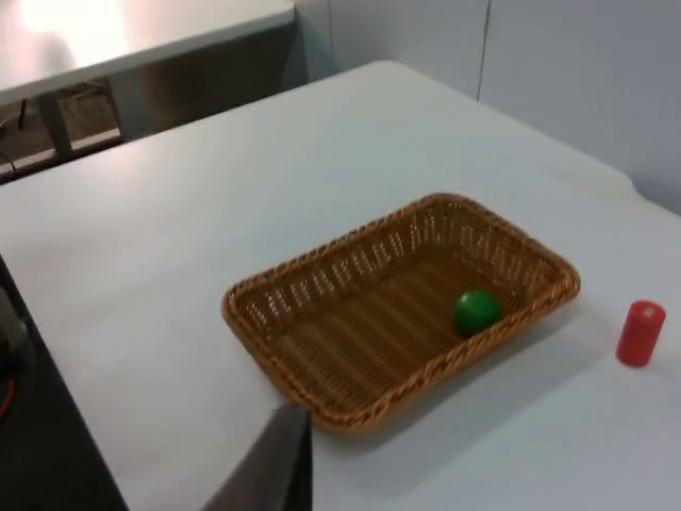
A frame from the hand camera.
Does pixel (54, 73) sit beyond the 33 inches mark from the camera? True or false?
True
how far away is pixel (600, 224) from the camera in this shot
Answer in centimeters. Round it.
76 centimeters
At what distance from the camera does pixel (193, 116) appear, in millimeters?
1762 millimeters
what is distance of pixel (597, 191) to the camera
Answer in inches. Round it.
32 inches
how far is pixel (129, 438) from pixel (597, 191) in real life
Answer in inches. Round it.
24 inches
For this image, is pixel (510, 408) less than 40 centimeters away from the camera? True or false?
False
